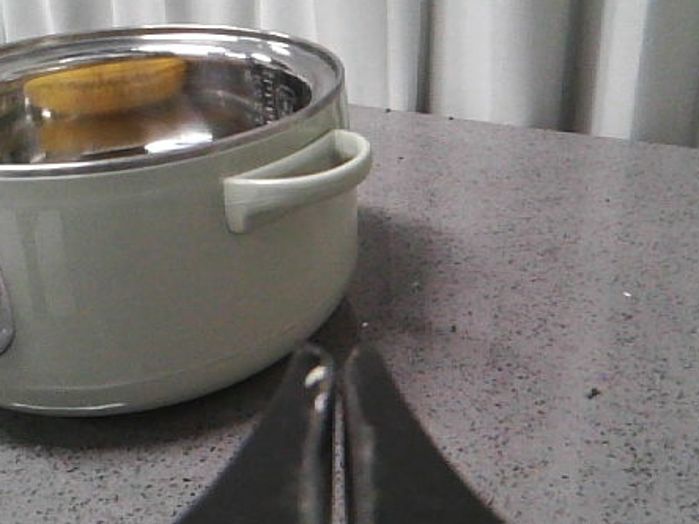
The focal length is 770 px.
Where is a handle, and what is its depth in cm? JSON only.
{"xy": [271, 188], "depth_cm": 31.1}
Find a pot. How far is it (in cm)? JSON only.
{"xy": [103, 219], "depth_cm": 30.4}
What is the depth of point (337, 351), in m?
0.404
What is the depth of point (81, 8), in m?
0.872
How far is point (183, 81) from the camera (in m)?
0.490
